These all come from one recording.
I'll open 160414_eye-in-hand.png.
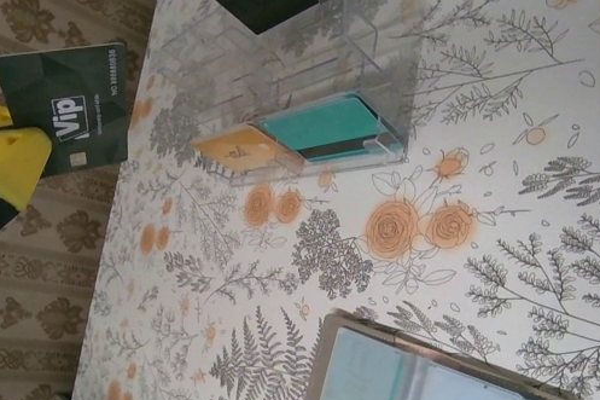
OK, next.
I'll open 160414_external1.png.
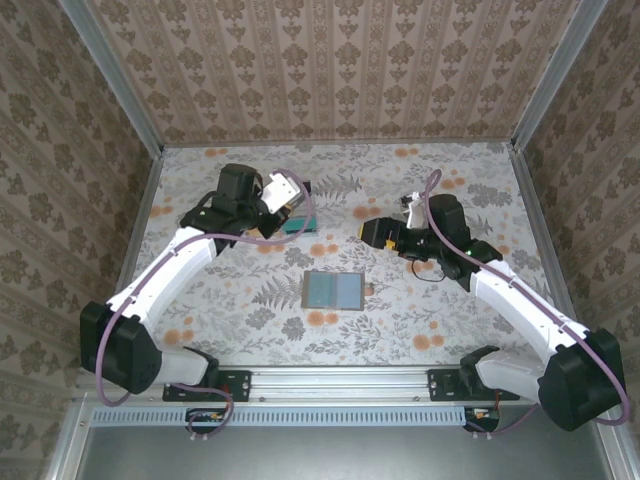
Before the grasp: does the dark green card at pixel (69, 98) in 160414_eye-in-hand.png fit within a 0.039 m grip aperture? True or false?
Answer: False
